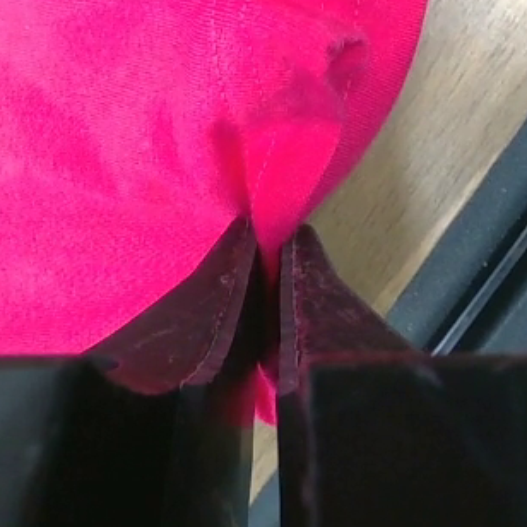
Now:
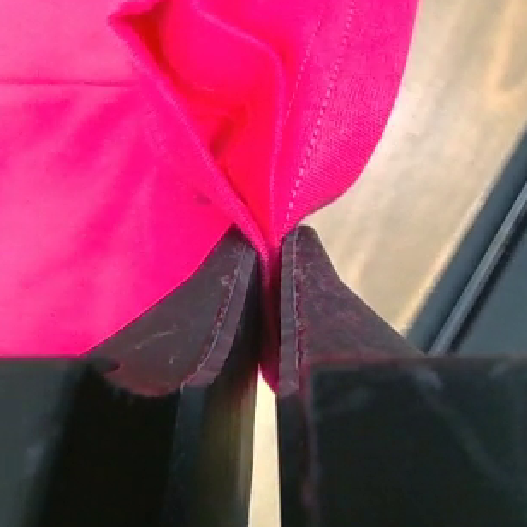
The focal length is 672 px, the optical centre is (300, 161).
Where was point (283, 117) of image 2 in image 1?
moved
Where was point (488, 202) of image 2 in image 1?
[498, 174]
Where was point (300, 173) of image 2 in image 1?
moved
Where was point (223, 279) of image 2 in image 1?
on the gripper
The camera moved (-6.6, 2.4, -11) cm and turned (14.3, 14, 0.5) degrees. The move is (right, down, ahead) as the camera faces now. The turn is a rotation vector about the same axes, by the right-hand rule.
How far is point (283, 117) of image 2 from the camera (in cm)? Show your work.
Same point in image 1: it moved, so can't triangulate
Depth by eye ≈ 13.2 cm
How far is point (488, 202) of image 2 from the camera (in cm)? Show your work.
Same point in image 1: (498, 174)
Lens distortion: small
Without the rotation = (498, 174) rotated by (-14.3, -14, -0.5) degrees = (332, 342)
Shift in x = 332 − 488 = -156 px
Pixels from centre = 332 − 300 = 32 px
Depth = (focal length × move right − pixels from centre × move ahead) ÷ shift = (672 × (-6.6) − 32 × (-11)) ÷ (-156) = (-4435.2 − (-352)) ÷ (-156) = -4083.2 ÷ (-156) = 26.2 cm
